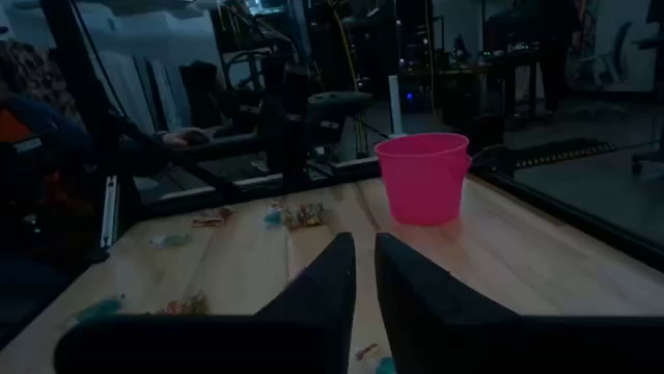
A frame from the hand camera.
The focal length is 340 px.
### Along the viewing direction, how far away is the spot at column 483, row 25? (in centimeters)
The estimated depth of the spot at column 483, row 25 from the camera is 383.9 centimeters.

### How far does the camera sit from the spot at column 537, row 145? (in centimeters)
Seen from the camera, the spot at column 537, row 145 lies at a depth of 362.7 centimeters.

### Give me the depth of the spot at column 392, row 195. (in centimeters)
From where the picture was taken, the spot at column 392, row 195 is about 53.2 centimeters away.

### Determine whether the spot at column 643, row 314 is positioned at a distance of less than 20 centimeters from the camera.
no

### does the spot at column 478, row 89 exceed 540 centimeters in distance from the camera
no

